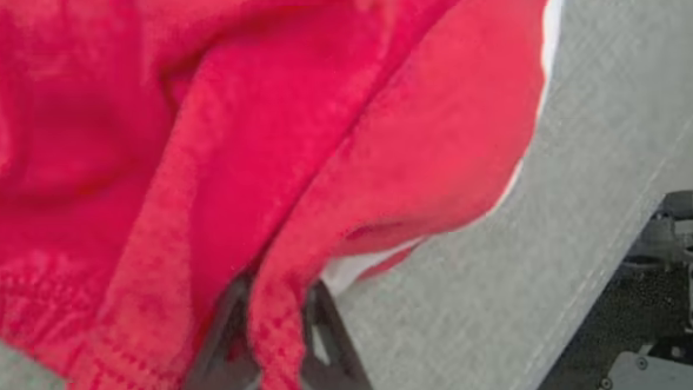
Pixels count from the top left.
What depth would a depth sensor at the camera report for the point at (678, 249)? [centimeters] A rough figure will do. around 45 cm
depth of the point at (661, 348)
[centimeters] A rough figure will do. around 44 cm
does the point at (178, 129) exceed 20 cm in distance from the camera
True or false? false
Depth to the point at (95, 204), please. [centimeters] A rough figure will do. around 11 cm
